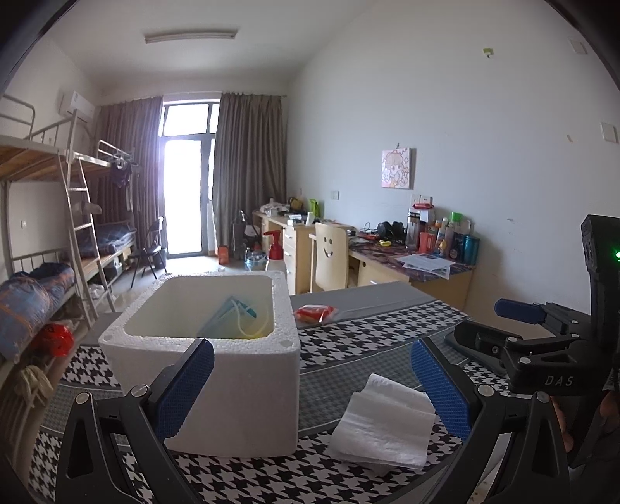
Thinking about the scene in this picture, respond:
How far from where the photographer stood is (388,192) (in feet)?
5.458

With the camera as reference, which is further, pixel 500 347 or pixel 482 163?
pixel 482 163

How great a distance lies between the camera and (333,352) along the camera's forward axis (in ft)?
1.334

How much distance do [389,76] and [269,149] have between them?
2522 millimetres

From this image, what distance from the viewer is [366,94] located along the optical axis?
65.15 inches

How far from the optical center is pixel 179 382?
0.072 meters

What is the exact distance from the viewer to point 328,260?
4.541ft

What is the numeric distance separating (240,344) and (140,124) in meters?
4.144

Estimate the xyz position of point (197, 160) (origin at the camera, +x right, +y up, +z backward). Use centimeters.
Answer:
(-181.6, 174.2, -320.3)

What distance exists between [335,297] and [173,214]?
11.861 feet

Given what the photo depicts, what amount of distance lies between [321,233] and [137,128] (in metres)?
3.517

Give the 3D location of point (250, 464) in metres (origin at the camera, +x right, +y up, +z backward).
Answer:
(-0.067, -0.212, -0.190)

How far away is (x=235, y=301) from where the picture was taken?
0.298m

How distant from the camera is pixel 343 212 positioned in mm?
2264

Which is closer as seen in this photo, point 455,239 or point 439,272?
point 439,272

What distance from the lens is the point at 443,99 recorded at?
3.361ft

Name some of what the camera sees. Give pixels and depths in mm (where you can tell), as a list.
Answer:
- white foam box [217,372]
- blue face mask [228,322]: 291 mm
- folded white paper towel [383,423]: 238 mm

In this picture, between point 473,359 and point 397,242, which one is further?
point 397,242
